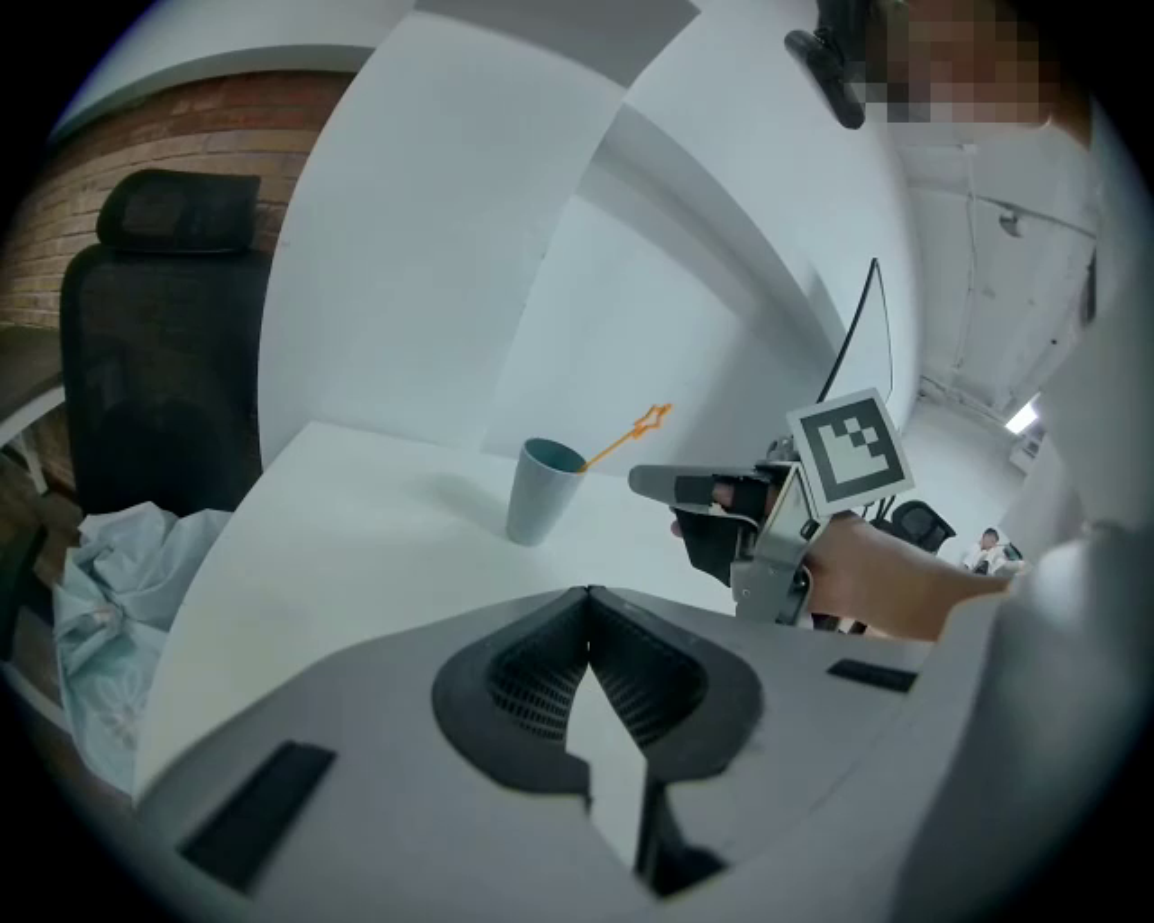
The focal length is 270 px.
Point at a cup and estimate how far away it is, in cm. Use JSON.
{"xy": [547, 478], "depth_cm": 27.4}
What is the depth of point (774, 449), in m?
0.182
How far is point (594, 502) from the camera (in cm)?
49.0
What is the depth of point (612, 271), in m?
0.561
